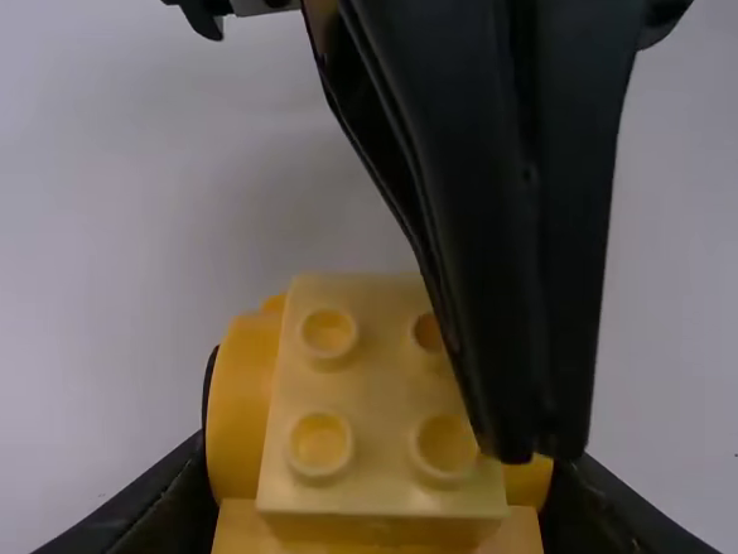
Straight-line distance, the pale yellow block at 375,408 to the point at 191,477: 3.1 centimeters.
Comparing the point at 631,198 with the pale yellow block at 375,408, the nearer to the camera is the pale yellow block at 375,408.
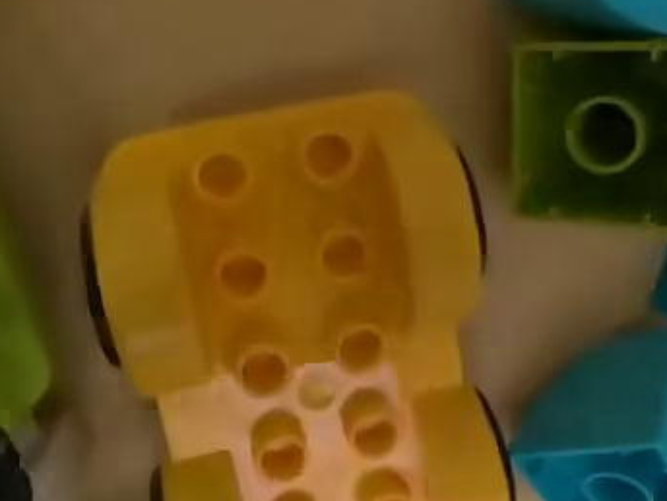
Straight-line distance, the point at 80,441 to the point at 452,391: 7.1 centimeters.
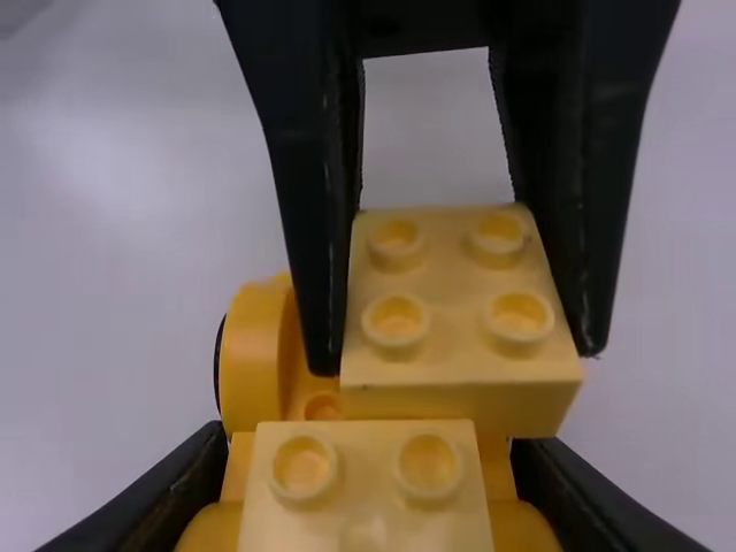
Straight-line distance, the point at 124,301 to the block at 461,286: 11.3 centimeters.
